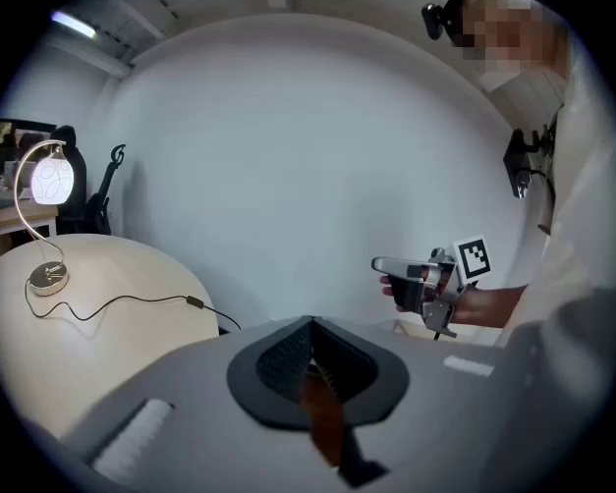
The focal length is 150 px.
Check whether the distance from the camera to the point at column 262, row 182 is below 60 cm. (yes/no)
no
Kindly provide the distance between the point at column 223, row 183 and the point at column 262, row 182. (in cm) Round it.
approximately 25 cm
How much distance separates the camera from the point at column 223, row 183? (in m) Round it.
approximately 0.77 m
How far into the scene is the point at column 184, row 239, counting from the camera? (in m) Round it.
approximately 0.86 m
